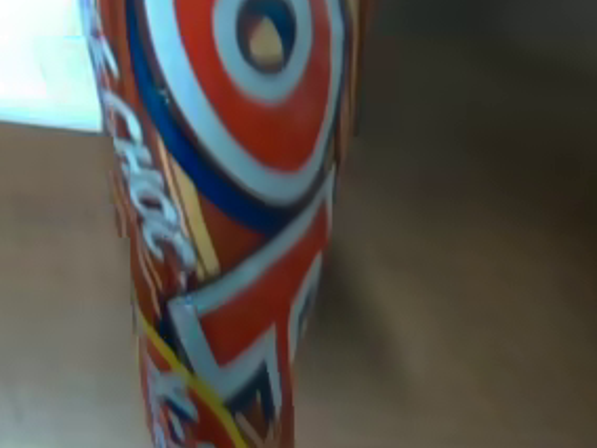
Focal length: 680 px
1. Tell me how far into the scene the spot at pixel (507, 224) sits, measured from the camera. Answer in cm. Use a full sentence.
The spot at pixel (507, 224) is at a depth of 19.6 centimeters.
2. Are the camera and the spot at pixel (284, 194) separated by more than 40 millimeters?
yes
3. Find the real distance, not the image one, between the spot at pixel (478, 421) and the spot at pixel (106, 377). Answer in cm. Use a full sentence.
Measured point to point, the spot at pixel (478, 421) and the spot at pixel (106, 377) are 10.3 centimeters apart.
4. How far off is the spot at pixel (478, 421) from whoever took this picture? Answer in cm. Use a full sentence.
The spot at pixel (478, 421) appears at a camera distance of 19.3 centimeters.
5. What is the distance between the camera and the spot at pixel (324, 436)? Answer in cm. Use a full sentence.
Measured from the camera, the spot at pixel (324, 436) is 18.6 centimeters away.
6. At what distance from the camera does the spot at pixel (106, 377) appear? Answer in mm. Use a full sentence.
The z-distance from the camera to the spot at pixel (106, 377) is 176 millimeters.
